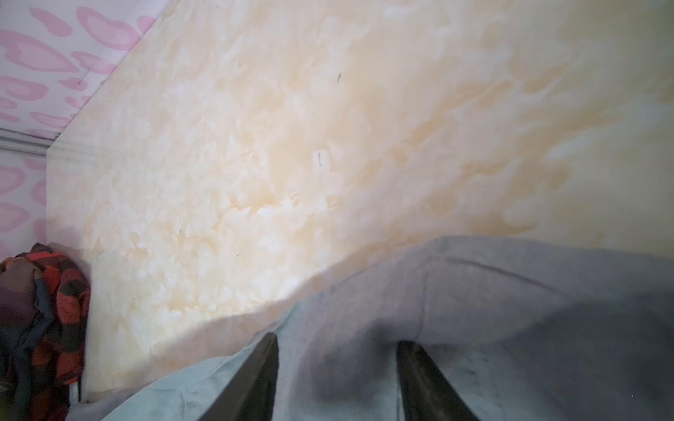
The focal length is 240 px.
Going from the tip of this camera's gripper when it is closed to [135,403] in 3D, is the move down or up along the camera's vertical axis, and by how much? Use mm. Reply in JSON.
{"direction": "down", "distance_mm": 109}

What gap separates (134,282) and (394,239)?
0.309 m

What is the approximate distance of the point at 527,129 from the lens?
0.331 ft

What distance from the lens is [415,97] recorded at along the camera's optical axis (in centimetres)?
12.4

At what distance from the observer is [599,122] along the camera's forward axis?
3.55 inches

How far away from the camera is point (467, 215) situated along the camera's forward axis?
11.1 centimetres

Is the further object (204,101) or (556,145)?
(204,101)

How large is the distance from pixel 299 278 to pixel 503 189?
0.401 feet

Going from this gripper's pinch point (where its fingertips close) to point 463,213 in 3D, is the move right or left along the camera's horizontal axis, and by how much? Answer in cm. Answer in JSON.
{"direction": "right", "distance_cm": 6.2}

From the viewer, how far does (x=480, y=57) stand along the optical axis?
0.362ft

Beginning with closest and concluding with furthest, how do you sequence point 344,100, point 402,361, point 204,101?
point 402,361, point 344,100, point 204,101

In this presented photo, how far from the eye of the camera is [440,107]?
11.8cm

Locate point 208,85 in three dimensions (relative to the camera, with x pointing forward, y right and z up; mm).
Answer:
(215, -116, 108)

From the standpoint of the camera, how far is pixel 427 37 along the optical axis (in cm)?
12.2

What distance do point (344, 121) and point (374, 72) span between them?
0.030 meters

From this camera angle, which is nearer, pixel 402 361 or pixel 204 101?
pixel 402 361

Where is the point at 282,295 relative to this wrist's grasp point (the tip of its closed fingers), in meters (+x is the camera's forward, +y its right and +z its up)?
(0.070, -0.036, -0.005)

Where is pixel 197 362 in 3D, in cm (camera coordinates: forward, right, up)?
(20.9, -12.2, -12.6)

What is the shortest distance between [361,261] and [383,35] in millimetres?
121

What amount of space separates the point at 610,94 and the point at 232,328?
24.7 cm

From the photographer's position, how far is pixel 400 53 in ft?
0.423

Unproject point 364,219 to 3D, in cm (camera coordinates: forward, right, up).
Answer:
(13.6, 1.7, -0.4)

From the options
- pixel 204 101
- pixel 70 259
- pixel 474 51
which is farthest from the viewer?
pixel 70 259

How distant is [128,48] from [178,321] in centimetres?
36.9

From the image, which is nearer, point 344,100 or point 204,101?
point 344,100

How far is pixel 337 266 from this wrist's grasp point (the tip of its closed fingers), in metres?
0.053

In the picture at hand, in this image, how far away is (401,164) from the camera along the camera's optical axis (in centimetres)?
12.7
